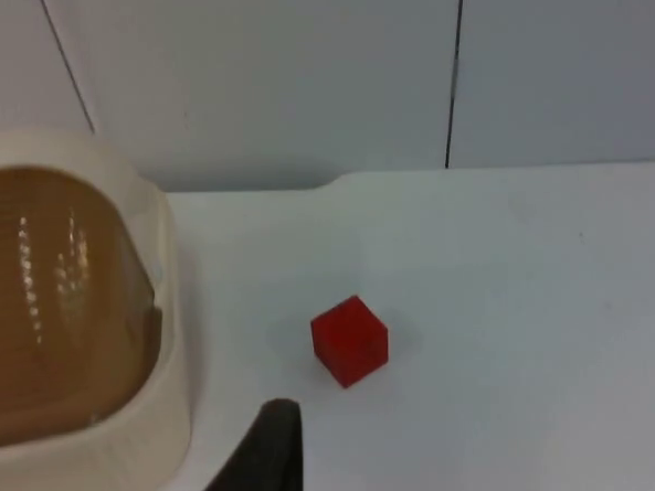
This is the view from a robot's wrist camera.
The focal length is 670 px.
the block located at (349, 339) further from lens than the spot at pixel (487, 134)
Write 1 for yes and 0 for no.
0
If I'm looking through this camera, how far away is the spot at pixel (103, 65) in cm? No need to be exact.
71
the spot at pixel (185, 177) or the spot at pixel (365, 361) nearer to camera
spot at pixel (365, 361)
